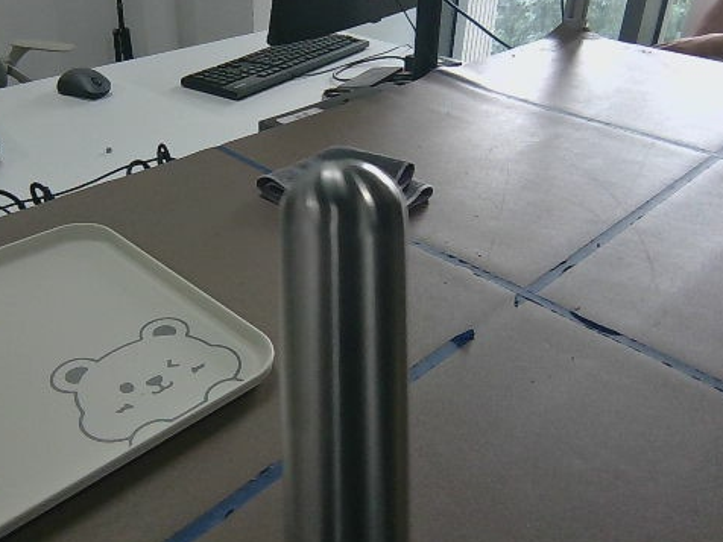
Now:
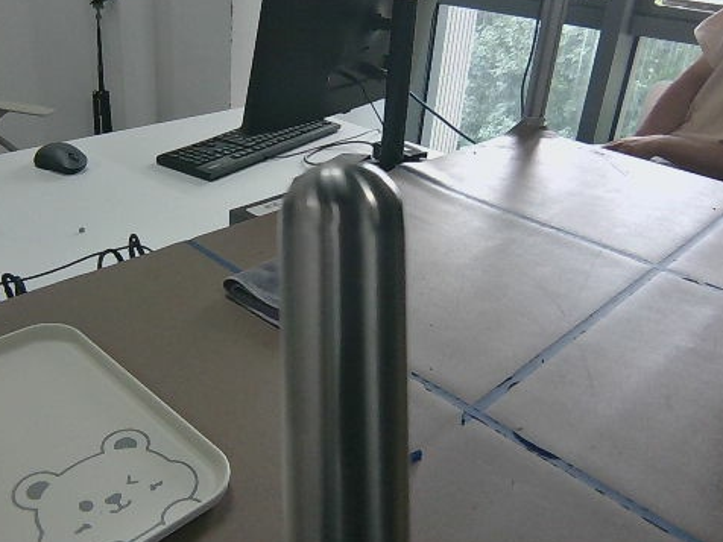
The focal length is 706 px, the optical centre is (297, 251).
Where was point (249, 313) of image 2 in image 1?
hidden
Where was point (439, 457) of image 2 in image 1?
[493, 336]
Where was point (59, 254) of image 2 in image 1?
[86, 172]
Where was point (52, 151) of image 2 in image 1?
[75, 77]
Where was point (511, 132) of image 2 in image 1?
[551, 35]
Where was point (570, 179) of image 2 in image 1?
[617, 77]
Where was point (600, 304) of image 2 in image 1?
[656, 191]
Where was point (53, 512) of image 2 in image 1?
[93, 394]
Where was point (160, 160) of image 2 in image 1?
[185, 82]
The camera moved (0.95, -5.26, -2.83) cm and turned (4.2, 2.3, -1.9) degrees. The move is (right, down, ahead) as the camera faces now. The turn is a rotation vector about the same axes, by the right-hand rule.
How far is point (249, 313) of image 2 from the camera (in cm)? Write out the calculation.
Match in image 1: hidden, so can't triangulate
Depth ≈ 69.9 cm
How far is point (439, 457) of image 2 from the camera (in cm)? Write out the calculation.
Match in image 1: (493, 336)
Lens distortion: small
Without the rotation = (493, 336) rotated by (-4.2, -2.3, 1.9) degrees = (461, 394)
Shift in y = 394 - 457 = -63 px
Pixels from centre = 394 - 251 = 143 px
Depth = (focal length · move down - pixels from centre · move ahead) / shift = (706 · (-5.26) - 143 · (-2.83)) / (-63) = (-3713.56 - (-404.69)) / (-63) = -3308.87 / (-63) = 52.5 cm
